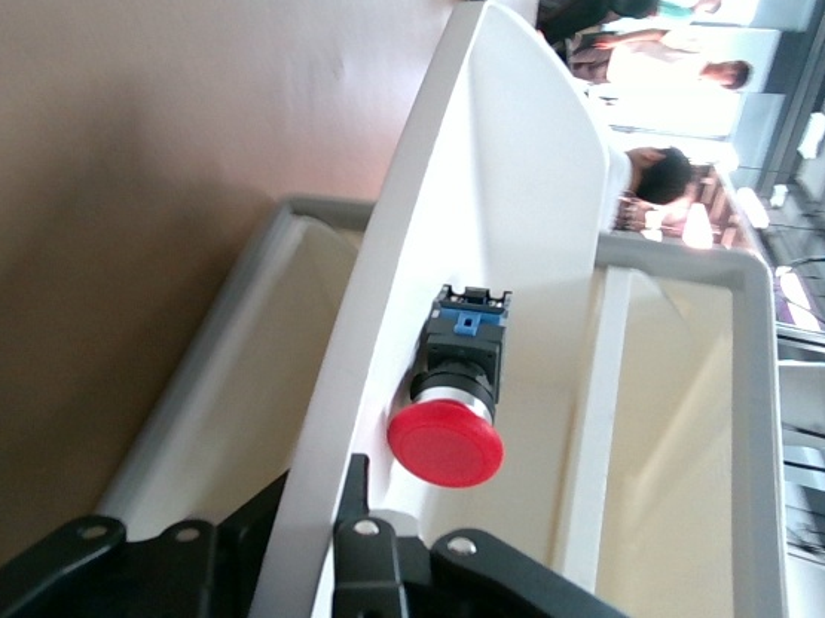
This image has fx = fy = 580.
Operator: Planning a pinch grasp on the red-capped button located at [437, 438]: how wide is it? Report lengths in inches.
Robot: Just about 1.5 inches.
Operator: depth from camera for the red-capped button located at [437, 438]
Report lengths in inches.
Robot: Roughly 7.2 inches from the viewpoint.
